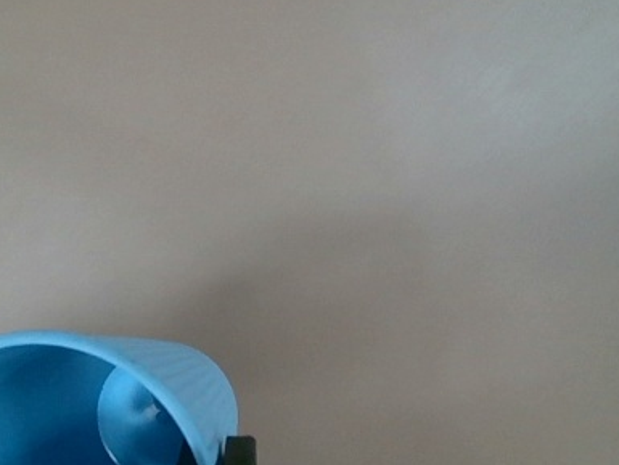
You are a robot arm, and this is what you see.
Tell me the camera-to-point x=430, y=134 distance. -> Roughly 47.9 cm from the viewpoint.
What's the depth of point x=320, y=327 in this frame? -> Close to 50.8 cm.
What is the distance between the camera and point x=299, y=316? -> Roughly 50.9 cm.
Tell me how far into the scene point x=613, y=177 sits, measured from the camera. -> Depth: 46.5 cm.
